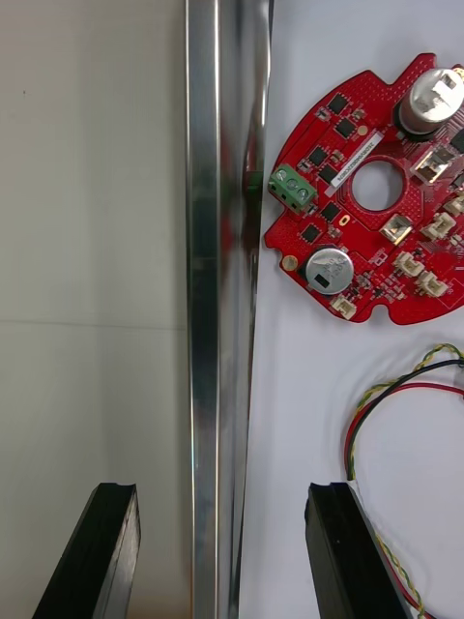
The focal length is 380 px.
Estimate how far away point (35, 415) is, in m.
0.18
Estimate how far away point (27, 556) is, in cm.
20.0
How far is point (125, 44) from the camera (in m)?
0.14
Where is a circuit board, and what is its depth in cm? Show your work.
Location: (416, 256)
Edges: (364, 72), (364, 320)
Size in the image = 320 - 72 = 248 px
Physical size ~ 8.9 cm
Distance from the camera = focal length * physical size / size in the image = 380 * 8.9 / 248 = 13.6 cm
